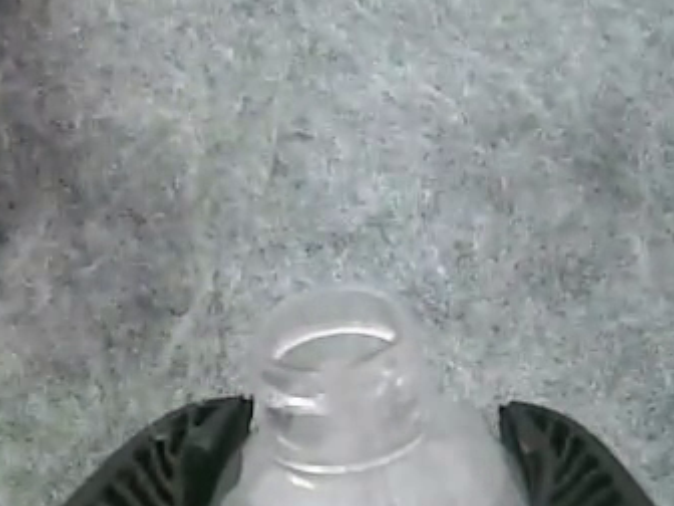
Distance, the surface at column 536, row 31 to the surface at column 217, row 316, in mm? 104 mm.
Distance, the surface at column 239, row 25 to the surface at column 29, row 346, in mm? 93 mm.
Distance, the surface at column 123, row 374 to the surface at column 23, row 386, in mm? 24 mm.
